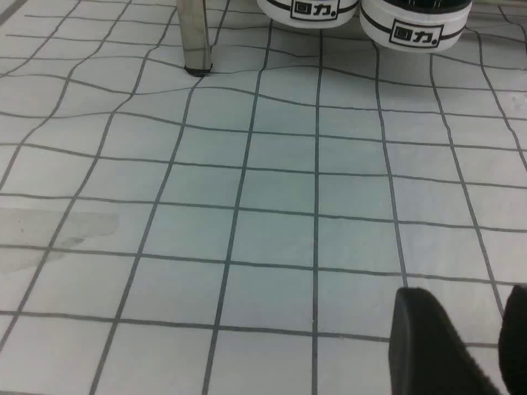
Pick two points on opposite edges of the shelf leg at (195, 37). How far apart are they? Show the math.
Actual span ≈ 2.1 cm
Endpoints: (181, 39), (208, 36)
Span in the image = √((208 − 181)² + (39 − 36)²) = 27 px
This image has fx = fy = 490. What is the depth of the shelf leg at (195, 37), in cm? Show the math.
Depth = focal length × actual span / span in the image = 490 × 2.1 / 27 = 38.1 cm
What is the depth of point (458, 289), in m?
0.266
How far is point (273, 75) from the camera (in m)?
0.410
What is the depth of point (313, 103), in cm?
38.5
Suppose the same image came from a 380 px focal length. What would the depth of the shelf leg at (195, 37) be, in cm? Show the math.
Depth = focal length × actual span / span in the image = 380 × 2.1 / 27 = 29.6 cm
